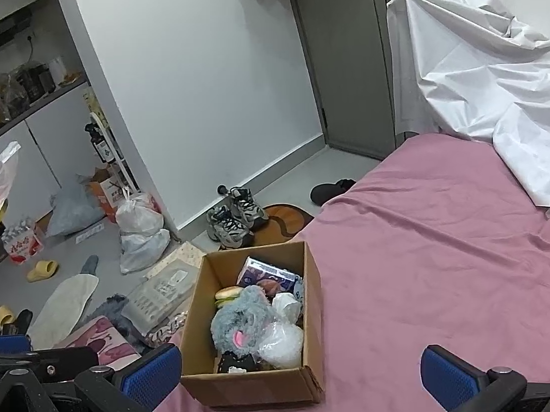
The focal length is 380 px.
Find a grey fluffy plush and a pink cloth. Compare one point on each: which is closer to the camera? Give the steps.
Grey fluffy plush: at (249, 314), depth ≈ 46.8 cm
Pink cloth: at (438, 248), depth ≈ 54.9 cm
Comparison: 46.8 < 54.9
Closer: grey fluffy plush
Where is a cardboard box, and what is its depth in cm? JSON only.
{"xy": [279, 386], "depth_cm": 38.4}
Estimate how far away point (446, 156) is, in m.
0.72
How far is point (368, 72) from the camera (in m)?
1.42
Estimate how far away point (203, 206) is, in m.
1.56
